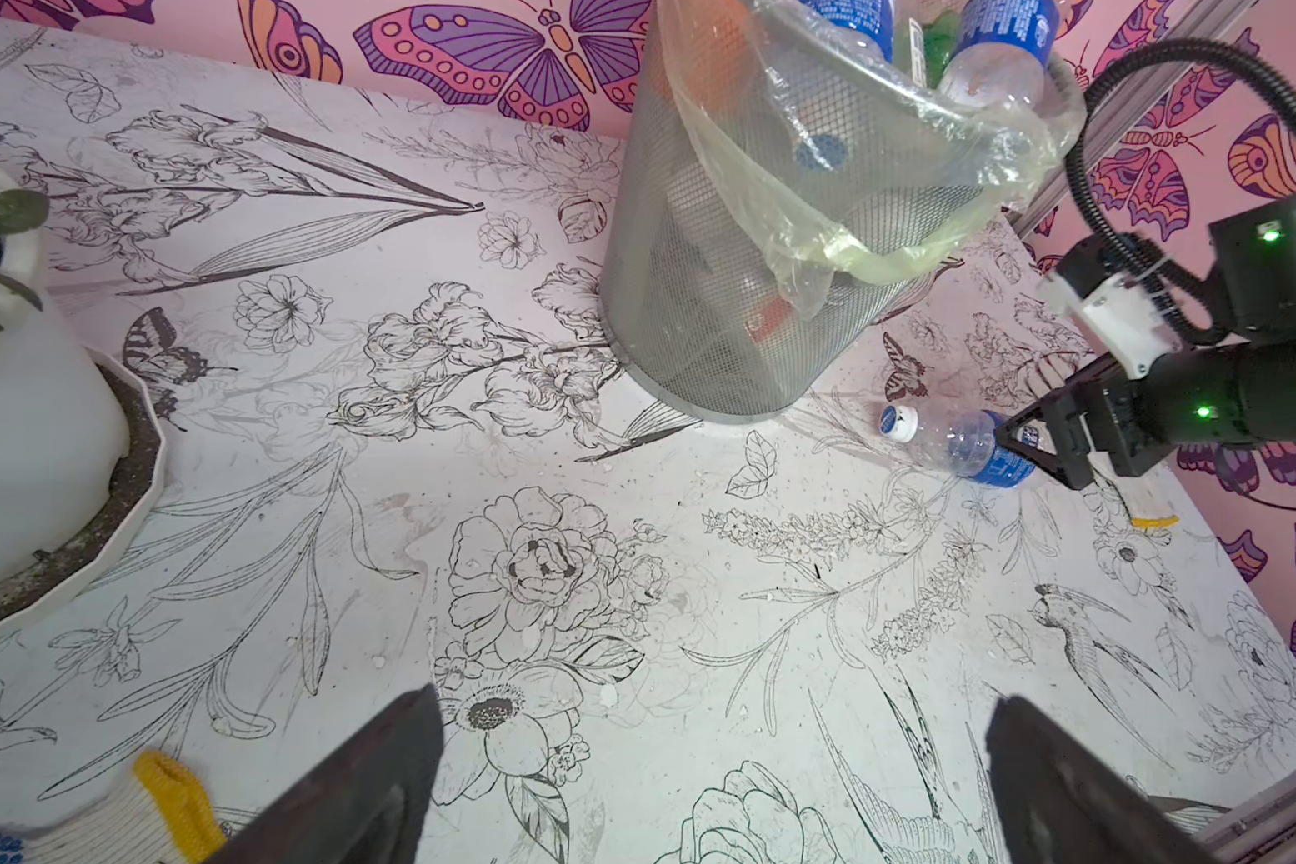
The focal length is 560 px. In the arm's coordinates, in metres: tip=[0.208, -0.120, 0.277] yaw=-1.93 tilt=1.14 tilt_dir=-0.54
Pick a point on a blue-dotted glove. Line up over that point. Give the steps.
Blue-dotted glove: at (72, 856)
Where the gripper would land: (534, 815)
Gap right in the picture ~ -0.188 m
Gap up in the picture ~ -0.016 m
Picture right, in the arm's axes = (cos(yaw), sin(yaw)) = (cos(-1.93), sin(-1.93)) = (-0.352, -0.936)
Picture up, in the arm's axes = (-sin(yaw), cos(yaw)) = (0.936, -0.352)
Move = gap right * picture right + gap up * picture up = -0.188 * (-0.352, -0.936) + (-0.016) * (0.936, -0.352) = (0.051, 0.182) m
New position = tip + move = (0.208, -0.120) + (0.051, 0.182) = (0.259, 0.062) m
Length of the move = sqrt(0.051**2 + 0.182**2) = 0.189 m
Lined up before the move (within 0.02 m)? 0.189 >= 0.02, so no
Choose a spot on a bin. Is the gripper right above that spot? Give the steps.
Bin: at (704, 266)
Where the gripper would land: (534, 815)
Gap right in the picture ~ 0.038 m
Gap up in the picture ~ 0.259 m
Picture right, in the arm's axes = (cos(yaw), sin(yaw)) = (cos(-1.93), sin(-1.93)) = (-0.352, -0.936)
Picture up, in the arm's axes = (-sin(yaw), cos(yaw)) = (0.936, -0.352)
Move = gap right * picture right + gap up * picture up = 0.038 * (-0.352, -0.936) + 0.259 * (0.936, -0.352) = (0.229, -0.127) m
New position = tip + move = (0.208, -0.120) + (0.229, -0.127) = (0.437, -0.247) m
Length of the move = sqrt(0.229**2 + (-0.127)**2) = 0.262 m
Lined up (within 0.02 m)? 0.262 >= 0.02, so no
